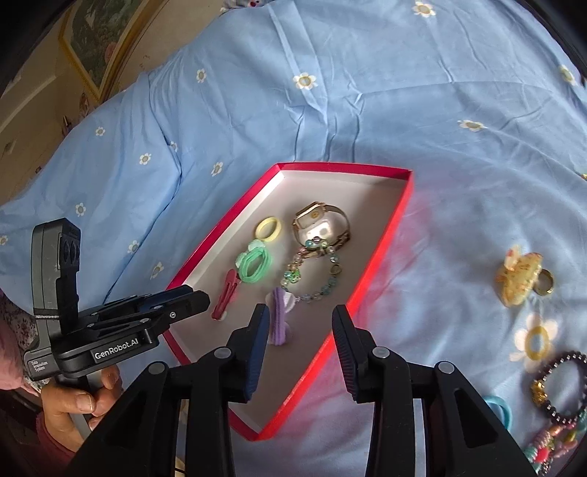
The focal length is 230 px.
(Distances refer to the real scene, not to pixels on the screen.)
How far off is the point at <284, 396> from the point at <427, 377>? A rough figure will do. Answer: About 0.12 meters.
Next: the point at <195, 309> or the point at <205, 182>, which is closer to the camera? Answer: The point at <195, 309> is nearer the lens.
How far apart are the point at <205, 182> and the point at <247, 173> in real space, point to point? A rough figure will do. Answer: ~0.16 meters
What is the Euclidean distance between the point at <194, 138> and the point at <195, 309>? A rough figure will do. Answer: The distance is about 0.63 meters.
